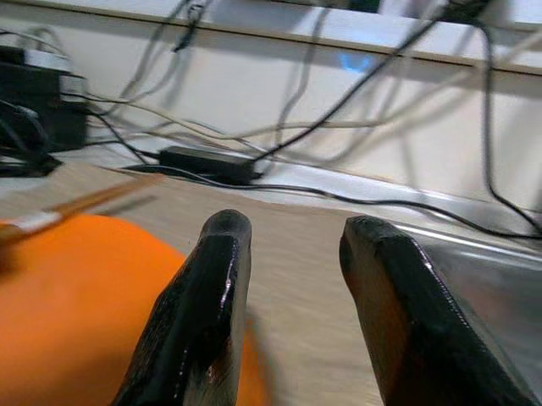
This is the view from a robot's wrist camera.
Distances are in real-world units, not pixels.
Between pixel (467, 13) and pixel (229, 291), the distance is 497 millimetres.
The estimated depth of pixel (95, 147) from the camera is 525 millimetres.
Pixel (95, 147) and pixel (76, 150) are 29 millimetres apart.
